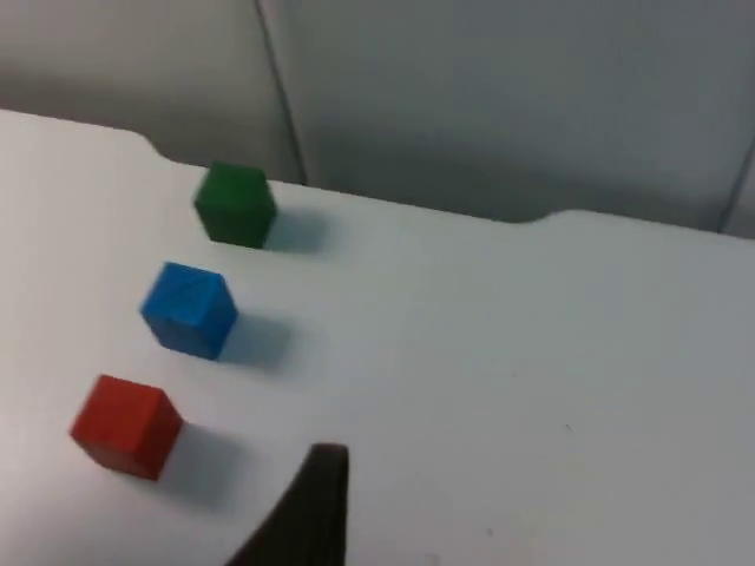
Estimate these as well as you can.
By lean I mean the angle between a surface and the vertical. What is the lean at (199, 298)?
Approx. 89°

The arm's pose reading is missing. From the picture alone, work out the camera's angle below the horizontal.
Approx. 53°

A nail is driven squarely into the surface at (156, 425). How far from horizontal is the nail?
Approx. 2°

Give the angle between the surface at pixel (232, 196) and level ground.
Approx. 1°

